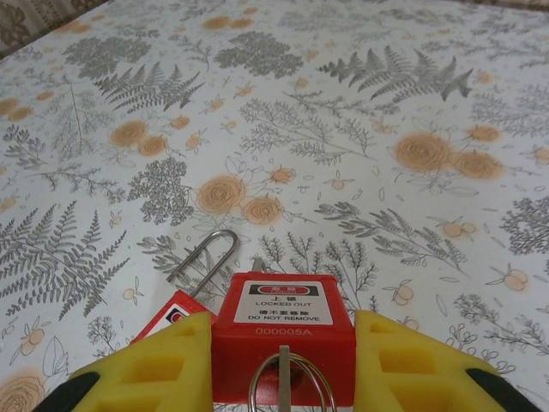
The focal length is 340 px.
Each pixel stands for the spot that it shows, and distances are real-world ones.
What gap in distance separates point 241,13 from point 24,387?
500 millimetres

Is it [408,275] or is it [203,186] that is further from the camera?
[203,186]

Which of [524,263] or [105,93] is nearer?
[524,263]

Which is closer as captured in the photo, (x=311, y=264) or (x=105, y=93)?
(x=311, y=264)

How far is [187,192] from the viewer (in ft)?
0.957

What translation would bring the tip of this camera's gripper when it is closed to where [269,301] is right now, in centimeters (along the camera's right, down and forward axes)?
(-0.3, -0.7, 0.7)

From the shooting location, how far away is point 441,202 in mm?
247

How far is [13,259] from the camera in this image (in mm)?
275

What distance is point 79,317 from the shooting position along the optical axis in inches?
9.24

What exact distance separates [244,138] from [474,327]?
23.7 centimetres

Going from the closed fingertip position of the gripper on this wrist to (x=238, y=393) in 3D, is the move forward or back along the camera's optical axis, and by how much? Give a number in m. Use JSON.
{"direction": "back", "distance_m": 0.036}

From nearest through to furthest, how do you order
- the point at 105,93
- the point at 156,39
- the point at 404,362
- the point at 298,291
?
the point at 404,362 → the point at 298,291 → the point at 105,93 → the point at 156,39

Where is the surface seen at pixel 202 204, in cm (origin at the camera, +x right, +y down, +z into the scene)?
(-6.3, -0.1, 28.1)

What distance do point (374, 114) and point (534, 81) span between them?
6.06 inches

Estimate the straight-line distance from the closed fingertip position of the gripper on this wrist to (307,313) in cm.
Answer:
0.9

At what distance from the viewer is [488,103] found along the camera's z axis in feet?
0.996

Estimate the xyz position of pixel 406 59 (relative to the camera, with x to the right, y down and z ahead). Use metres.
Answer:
(0.141, -0.159, 0.363)

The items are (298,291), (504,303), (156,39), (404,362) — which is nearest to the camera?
(404,362)

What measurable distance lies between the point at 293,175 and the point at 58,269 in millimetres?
203

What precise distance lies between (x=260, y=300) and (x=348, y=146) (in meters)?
0.222

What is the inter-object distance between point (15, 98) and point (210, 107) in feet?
0.946

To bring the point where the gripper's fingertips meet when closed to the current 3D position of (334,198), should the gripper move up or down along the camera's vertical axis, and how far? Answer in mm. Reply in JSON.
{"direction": "up", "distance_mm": 41}

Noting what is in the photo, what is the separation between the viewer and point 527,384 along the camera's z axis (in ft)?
0.571

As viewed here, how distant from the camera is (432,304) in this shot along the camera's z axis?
0.205 metres

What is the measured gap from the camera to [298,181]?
0.281 metres

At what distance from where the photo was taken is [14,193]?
32.5 centimetres

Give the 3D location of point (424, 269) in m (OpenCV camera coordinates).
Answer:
(0.097, 0.042, 0.219)
